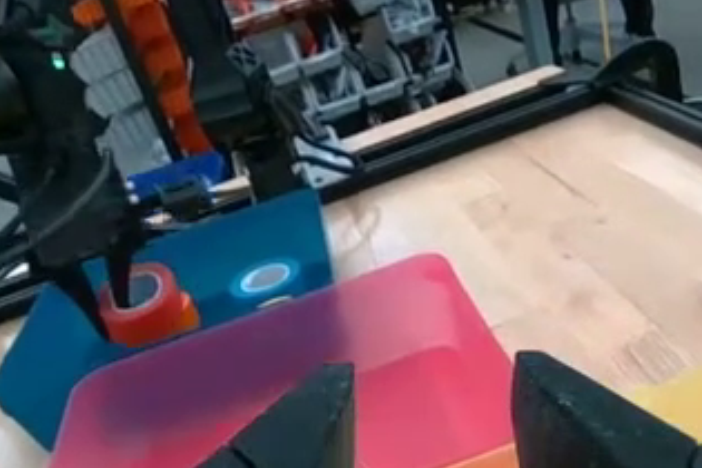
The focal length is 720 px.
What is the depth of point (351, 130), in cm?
244.4
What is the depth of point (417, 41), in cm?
247.0
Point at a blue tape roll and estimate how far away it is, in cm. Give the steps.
Location: (266, 279)
Opposite edges: (230, 293), (300, 269)
Apparent size = sqrt((300 - 230)^2 + (293 - 269)^2) = 74 px
Physical size: about 6.1 cm
Distance from the camera = focal length * physical size / apparent size = 720 * 6.1 / 74 = 59.4 cm
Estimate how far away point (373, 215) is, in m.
0.715
